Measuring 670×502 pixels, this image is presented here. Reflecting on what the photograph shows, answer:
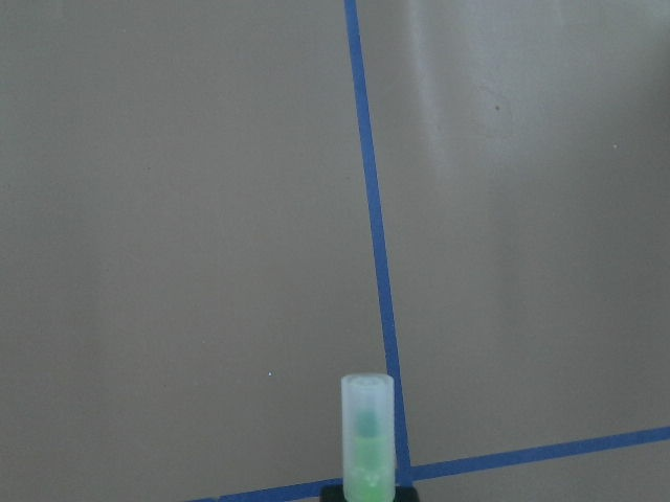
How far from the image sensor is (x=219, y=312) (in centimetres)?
35.5

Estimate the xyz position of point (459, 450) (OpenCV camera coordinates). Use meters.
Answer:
(0.093, 0.148, 0.365)

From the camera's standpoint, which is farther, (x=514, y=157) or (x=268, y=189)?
(x=514, y=157)

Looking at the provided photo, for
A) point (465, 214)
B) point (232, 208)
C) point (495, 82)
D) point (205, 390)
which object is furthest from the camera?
point (495, 82)

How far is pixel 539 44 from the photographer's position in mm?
441

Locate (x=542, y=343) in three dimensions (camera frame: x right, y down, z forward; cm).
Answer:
(16.7, 7.3, 39.1)

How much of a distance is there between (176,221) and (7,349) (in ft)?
0.464

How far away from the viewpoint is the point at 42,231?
13.62 inches

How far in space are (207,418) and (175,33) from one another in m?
0.298

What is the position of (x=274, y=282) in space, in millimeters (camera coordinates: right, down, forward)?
(-45, 22, 366)

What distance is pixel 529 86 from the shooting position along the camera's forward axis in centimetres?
43.1

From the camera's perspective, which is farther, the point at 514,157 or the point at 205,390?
the point at 514,157

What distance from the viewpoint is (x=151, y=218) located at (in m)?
0.360

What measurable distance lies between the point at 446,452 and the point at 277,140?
272 mm

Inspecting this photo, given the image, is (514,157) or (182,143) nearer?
(182,143)

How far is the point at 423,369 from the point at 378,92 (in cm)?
22.9

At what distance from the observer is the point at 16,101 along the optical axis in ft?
1.177

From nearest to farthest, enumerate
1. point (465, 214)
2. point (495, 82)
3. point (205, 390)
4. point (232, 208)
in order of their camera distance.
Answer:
point (205, 390)
point (232, 208)
point (465, 214)
point (495, 82)

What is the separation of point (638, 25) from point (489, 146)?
210 mm

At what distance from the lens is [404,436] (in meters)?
0.360

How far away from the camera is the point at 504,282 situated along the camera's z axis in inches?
15.54

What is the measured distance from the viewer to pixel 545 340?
39.2 centimetres

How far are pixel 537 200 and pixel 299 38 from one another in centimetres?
24.2
